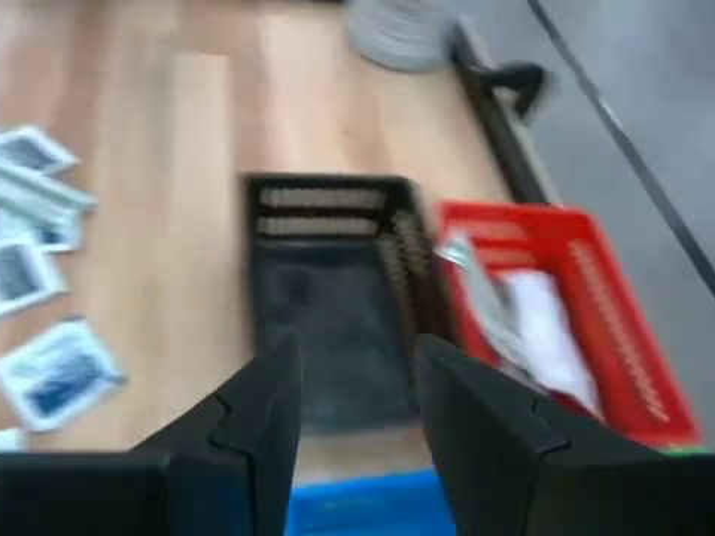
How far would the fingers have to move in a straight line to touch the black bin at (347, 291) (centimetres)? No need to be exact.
21
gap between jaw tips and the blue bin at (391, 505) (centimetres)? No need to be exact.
15
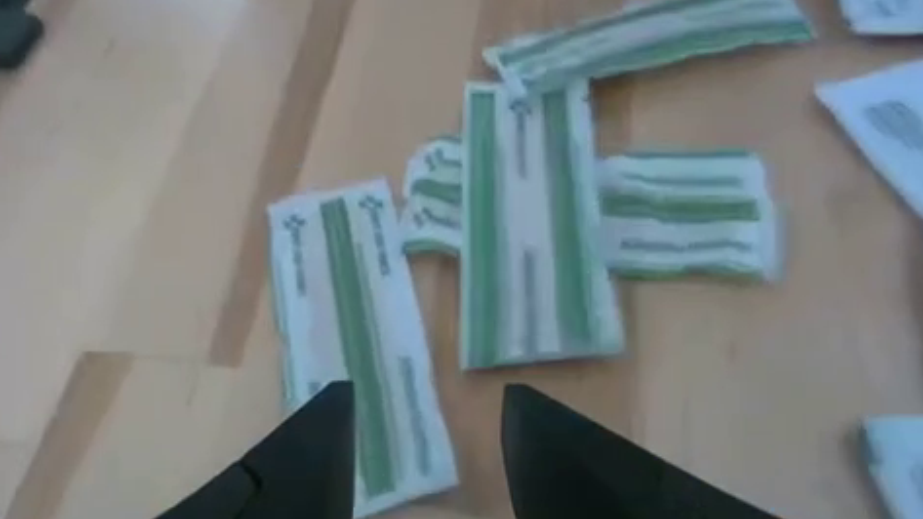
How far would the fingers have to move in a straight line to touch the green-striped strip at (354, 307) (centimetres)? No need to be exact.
5
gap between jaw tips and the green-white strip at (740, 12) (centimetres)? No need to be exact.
16
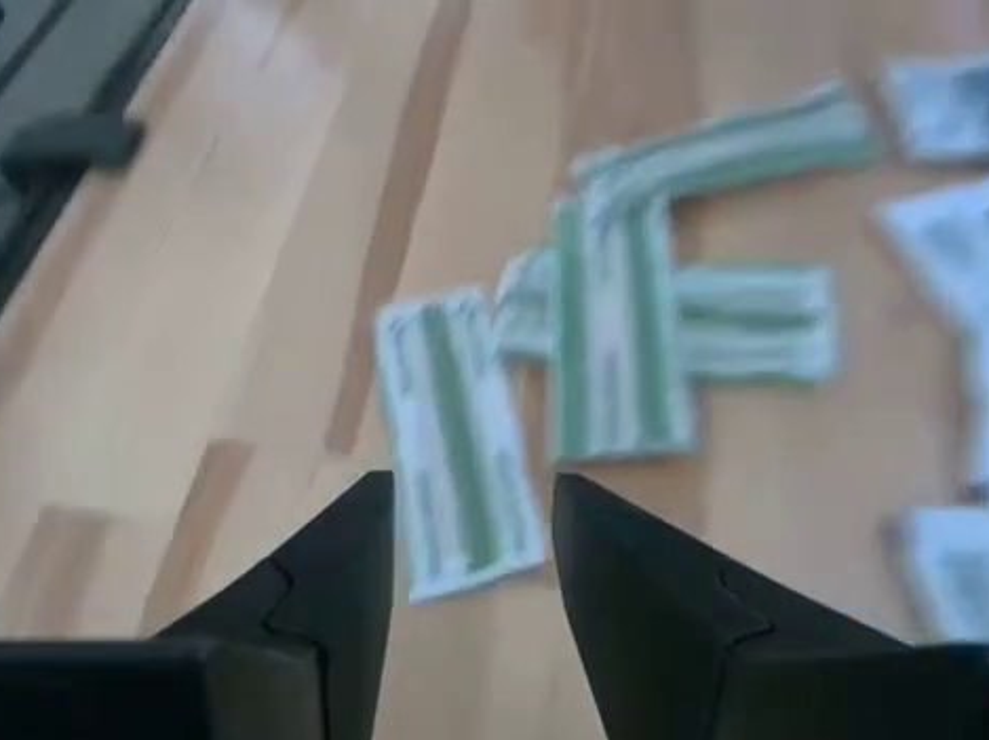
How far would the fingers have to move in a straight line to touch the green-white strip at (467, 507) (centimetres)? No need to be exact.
6
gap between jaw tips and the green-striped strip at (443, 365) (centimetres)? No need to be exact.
9
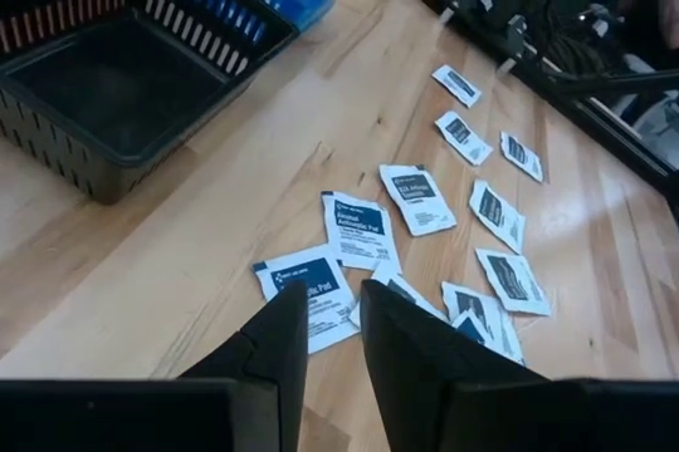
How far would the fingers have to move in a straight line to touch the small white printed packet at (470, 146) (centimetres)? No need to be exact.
32
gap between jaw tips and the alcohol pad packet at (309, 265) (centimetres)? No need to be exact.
11
